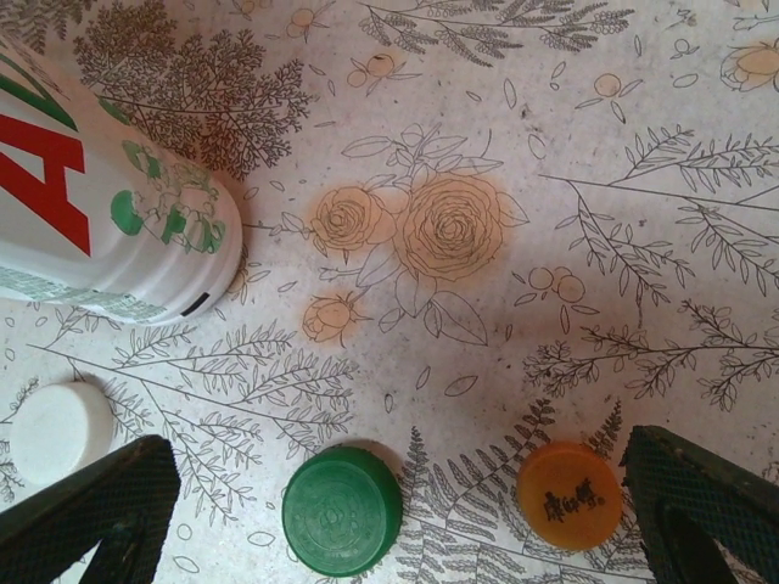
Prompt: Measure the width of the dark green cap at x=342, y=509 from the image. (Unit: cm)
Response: I'd say 4.1 centimetres.

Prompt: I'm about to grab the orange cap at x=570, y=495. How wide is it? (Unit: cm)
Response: Just about 2.9 centimetres.

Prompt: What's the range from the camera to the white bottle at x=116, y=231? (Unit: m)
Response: Roughly 0.134 metres.

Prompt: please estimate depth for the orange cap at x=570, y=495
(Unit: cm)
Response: That's 13.9 centimetres.

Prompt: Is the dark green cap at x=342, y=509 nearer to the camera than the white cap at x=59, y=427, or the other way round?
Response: The closer one is the dark green cap.

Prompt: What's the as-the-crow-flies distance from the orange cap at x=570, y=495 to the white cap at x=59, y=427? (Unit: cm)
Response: Roughly 19.1 centimetres.

